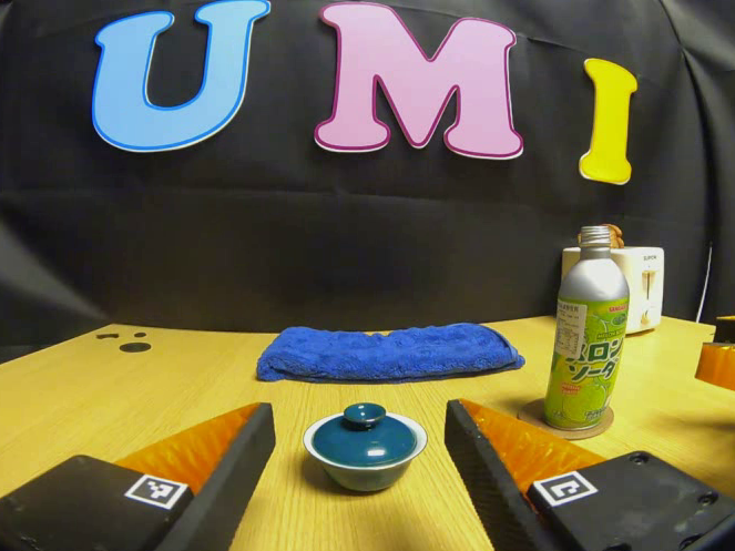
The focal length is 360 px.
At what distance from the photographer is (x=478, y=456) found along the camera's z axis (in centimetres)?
10.5

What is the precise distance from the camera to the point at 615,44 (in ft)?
1.572

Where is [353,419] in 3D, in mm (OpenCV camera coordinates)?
(-8, 98, 197)

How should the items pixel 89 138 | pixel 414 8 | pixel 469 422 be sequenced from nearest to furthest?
pixel 469 422
pixel 89 138
pixel 414 8

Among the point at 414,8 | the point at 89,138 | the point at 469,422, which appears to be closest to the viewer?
the point at 469,422

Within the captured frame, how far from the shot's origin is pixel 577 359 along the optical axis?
0.233 metres

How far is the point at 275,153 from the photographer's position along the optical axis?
500mm

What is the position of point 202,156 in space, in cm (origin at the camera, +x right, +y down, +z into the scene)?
(-25.9, -20.8, 48.2)

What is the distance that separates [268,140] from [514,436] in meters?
0.529

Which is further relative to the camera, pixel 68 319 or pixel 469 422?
pixel 68 319

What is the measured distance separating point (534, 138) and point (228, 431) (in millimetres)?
638

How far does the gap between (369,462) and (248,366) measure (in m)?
0.305

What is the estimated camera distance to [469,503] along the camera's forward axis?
17.6 cm

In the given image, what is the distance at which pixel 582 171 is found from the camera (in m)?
0.543

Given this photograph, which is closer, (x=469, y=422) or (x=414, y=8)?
(x=469, y=422)

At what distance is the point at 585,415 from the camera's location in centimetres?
22.9

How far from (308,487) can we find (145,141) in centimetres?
56.8

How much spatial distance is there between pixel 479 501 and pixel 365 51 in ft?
2.063

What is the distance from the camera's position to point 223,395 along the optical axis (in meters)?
0.343

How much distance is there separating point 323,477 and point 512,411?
0.189m

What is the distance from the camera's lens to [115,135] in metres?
0.430

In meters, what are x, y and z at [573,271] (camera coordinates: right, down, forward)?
(0.161, -0.001, 0.243)

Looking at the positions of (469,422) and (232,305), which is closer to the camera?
(469,422)
